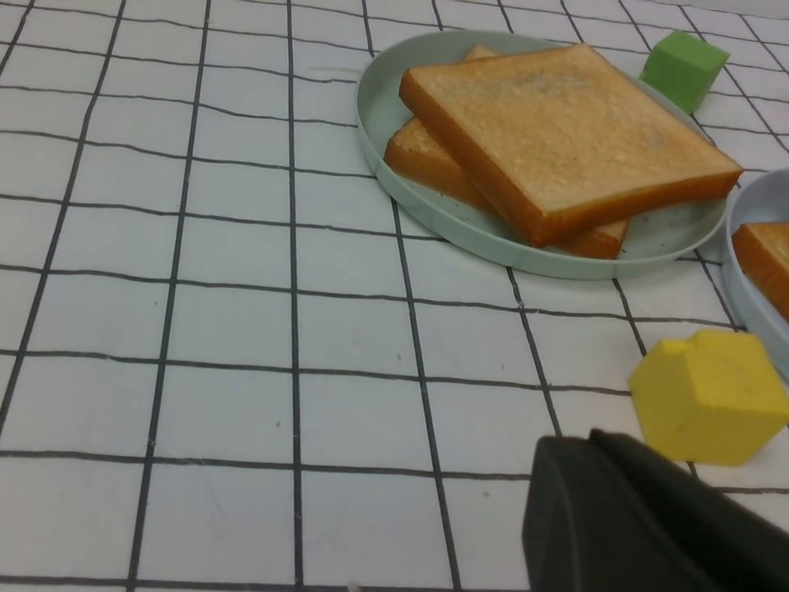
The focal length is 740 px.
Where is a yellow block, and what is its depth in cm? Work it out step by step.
Location: (709, 395)
Edge pixels: (690, 337), (733, 466)
Size in the image = sqrt((733 - 690)^2 + (466 - 337)^2) = 136 px
Real size ≈ 4.8 cm
Distance from the camera = focal length * real size / size in the image = 740 * 4.8 / 136 = 26.1 cm
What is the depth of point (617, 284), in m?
0.325
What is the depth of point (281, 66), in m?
0.407
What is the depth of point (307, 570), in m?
0.220
